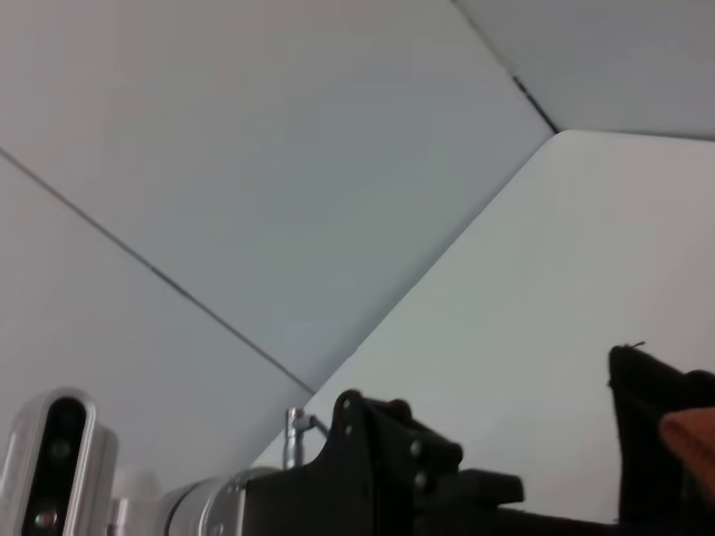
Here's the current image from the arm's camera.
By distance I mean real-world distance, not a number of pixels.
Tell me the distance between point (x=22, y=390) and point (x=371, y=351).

Straight line: 34.0 centimeters.

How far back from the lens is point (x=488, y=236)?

The depth is 70.6 centimeters.

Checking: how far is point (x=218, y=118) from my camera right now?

64.0 centimeters, roughly.

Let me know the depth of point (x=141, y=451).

It's 70.7 centimeters away.

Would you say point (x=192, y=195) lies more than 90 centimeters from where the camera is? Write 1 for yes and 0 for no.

0

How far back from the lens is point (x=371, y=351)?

The camera is 71.8 centimeters from point (x=371, y=351).

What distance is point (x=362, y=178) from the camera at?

About 70.5 centimeters.

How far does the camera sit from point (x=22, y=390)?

64.9 centimeters.

